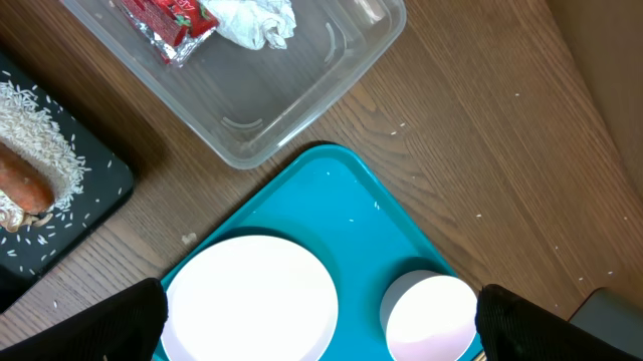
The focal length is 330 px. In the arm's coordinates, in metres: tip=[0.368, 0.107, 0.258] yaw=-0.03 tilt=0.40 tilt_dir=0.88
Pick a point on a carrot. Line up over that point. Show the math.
Carrot: pixel (25, 187)
Going straight down, the gripper lands at: (259, 180)
Offset right in the image ≈ -0.199 m
Offset up in the image ≈ 0.002 m
Image right, in the arm's axes = (cos(yaw), sin(yaw)) = (cos(-0.03), sin(-0.03)) = (1.000, -0.030)
Image up, in the arm's axes = (-sin(yaw), cos(yaw)) = (0.030, 1.000)
Move = offset right × image right + offset up × image up = -0.199 × (1.000, -0.030) + 0.002 × (0.030, 1.000) = (-0.199, 0.008) m
Target = tip + move = (0.368, 0.107) + (-0.199, 0.008) = (0.169, 0.115) m
Distance to move = √((-0.199)² + 0.008²) = 0.199 m
Lined up before moving (within 0.02 m)? 0.199 ≥ 0.02, so no
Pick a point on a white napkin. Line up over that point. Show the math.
White napkin: pixel (257, 20)
Going straight down, the gripper lands at: (259, 180)
Offset right in the image ≈ -0.002 m
Offset up in the image ≈ 0.144 m
Image right, in the arm's axes = (cos(yaw), sin(yaw)) = (cos(-0.03), sin(-0.03)) = (1.000, -0.030)
Image up, in the arm's axes = (-sin(yaw), cos(yaw)) = (0.030, 1.000)
Move = offset right × image right + offset up × image up = -0.002 × (1.000, -0.030) + 0.144 × (0.030, 1.000) = (0.002, 0.144) m
Target = tip + move = (0.368, 0.107) + (0.002, 0.144) = (0.370, 0.251) m
Distance to move = √(0.002² + 0.144²) = 0.144 m
Lined up before moving (within 0.02 m)? 0.144 ≥ 0.02, so no
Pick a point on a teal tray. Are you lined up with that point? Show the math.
Teal tray: pixel (325, 206)
Going straight down, the gripper lands at: (259, 180)
Offset right in the image ≈ 0.071 m
Offset up in the image ≈ -0.031 m
Image right, in the arm's axes = (cos(yaw), sin(yaw)) = (cos(-0.03), sin(-0.03)) = (1.000, -0.030)
Image up, in the arm's axes = (-sin(yaw), cos(yaw)) = (0.030, 1.000)
Move = offset right × image right + offset up × image up = 0.071 × (1.000, -0.030) + (-0.031) × (0.030, 1.000) = (0.070, -0.033) m
Target = tip + move = (0.368, 0.107) + (0.070, -0.033) = (0.438, 0.074) m
Distance to move = √(0.070² + (-0.033)²) = 0.077 m
Lined up (within 0.02 m)? 0.077 ≥ 0.02, so no
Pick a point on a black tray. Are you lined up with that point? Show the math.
Black tray: pixel (108, 182)
Going straight down, the gripper lands at: (259, 180)
Offset right in the image ≈ -0.139 m
Offset up in the image ≈ 0.004 m
Image right, in the arm's axes = (cos(yaw), sin(yaw)) = (cos(-0.03), sin(-0.03)) = (1.000, -0.030)
Image up, in the arm's axes = (-sin(yaw), cos(yaw)) = (0.030, 1.000)
Move = offset right × image right + offset up × image up = -0.139 × (1.000, -0.030) + 0.004 × (0.030, 1.000) = (-0.139, 0.008) m
Target = tip + move = (0.368, 0.107) + (-0.139, 0.008) = (0.229, 0.115) m
Distance to move = √((-0.139)² + 0.008²) = 0.139 m
Lined up (within 0.02 m)? 0.139 ≥ 0.02, so no
